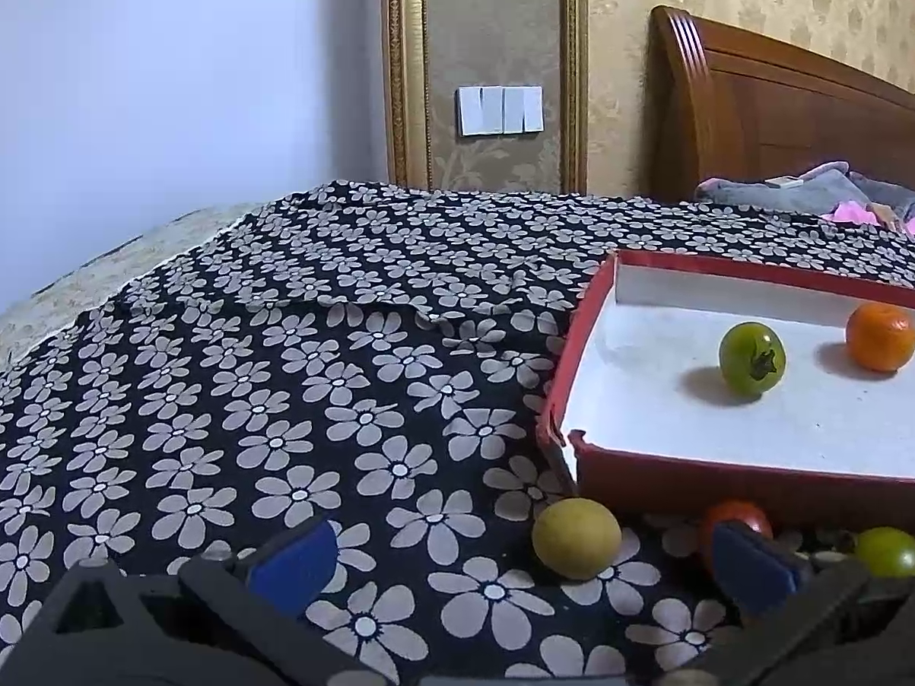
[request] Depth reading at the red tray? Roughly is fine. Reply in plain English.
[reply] Roughly 170 millimeters from the viewpoint.
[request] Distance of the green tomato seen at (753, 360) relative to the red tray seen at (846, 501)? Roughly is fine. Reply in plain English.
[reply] It comes to 92 millimeters.
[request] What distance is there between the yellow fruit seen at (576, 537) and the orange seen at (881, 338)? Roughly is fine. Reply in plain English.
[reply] ~218 millimeters
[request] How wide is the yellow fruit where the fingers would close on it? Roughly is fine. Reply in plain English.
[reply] My estimate is 26 millimeters.
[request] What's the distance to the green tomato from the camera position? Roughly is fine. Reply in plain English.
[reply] Looks like 246 millimeters.
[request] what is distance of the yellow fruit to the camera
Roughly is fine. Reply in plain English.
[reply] Its depth is about 165 millimeters.
